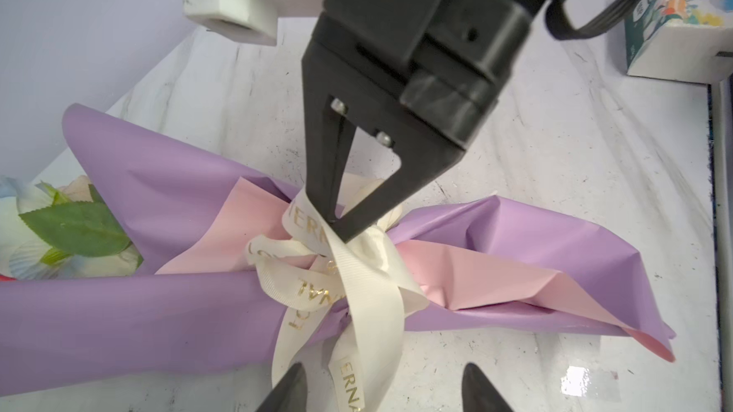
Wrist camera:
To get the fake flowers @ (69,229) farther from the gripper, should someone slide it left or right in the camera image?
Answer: Left
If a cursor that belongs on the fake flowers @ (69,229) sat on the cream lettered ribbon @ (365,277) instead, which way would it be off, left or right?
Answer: Right
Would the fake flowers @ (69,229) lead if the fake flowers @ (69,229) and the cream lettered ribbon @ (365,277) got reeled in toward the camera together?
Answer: No
